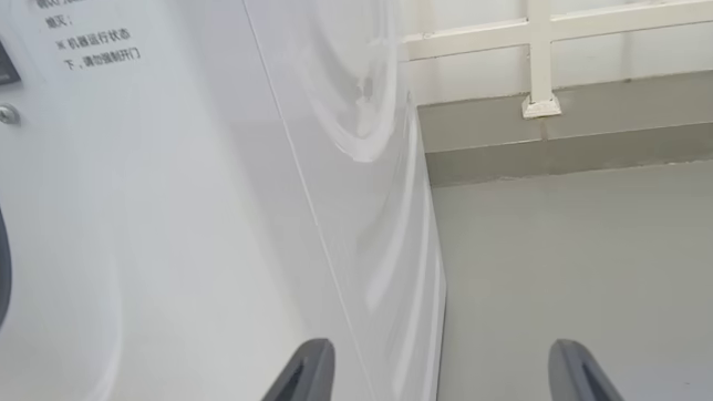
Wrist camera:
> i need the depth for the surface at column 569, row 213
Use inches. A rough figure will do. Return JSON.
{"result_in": 31}
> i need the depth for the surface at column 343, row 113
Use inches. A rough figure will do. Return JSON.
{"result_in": 13}
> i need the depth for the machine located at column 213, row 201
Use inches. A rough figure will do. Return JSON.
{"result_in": 8}
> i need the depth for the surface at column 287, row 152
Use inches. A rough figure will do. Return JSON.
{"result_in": 10}
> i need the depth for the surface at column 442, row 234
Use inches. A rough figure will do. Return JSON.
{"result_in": 32}
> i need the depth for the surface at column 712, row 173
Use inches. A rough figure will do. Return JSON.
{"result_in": 31}
